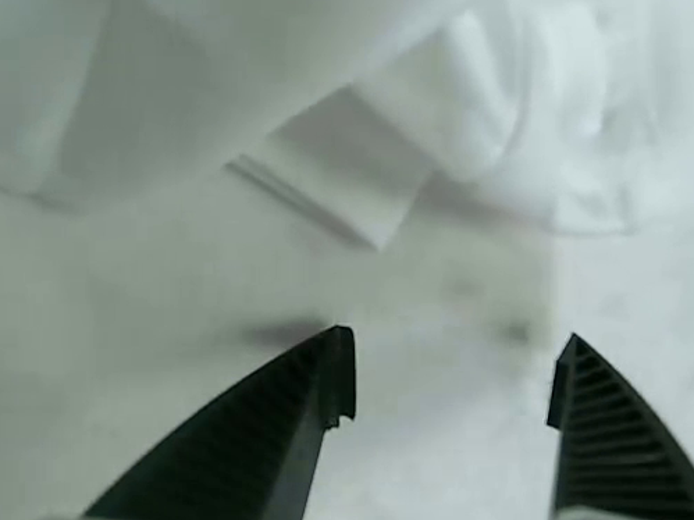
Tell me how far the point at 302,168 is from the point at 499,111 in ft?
0.13

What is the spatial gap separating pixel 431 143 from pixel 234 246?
0.140 ft

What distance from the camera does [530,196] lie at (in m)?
0.12

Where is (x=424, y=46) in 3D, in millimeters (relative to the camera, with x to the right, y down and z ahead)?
(14, -39, 115)

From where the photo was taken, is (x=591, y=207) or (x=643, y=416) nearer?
(x=643, y=416)

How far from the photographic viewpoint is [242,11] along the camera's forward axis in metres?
0.11

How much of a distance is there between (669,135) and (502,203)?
3.5 cm

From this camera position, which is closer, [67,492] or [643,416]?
[643,416]

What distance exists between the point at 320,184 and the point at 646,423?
6.9cm

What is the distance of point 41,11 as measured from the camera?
113mm

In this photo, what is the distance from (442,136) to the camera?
0.388 ft

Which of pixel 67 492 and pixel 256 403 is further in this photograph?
pixel 67 492

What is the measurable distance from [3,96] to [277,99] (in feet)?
0.16

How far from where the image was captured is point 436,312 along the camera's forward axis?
0.416ft

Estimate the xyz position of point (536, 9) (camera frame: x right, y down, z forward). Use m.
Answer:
(0.035, -0.046, 0.115)

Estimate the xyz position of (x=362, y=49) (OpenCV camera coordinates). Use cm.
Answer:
(0.3, -3.8, 11.3)

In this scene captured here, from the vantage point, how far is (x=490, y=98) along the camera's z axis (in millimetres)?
118

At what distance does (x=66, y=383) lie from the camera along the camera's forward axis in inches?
4.99

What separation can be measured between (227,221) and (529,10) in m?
0.07

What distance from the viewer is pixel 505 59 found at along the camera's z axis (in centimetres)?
11.6

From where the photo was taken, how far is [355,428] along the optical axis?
0.429 feet
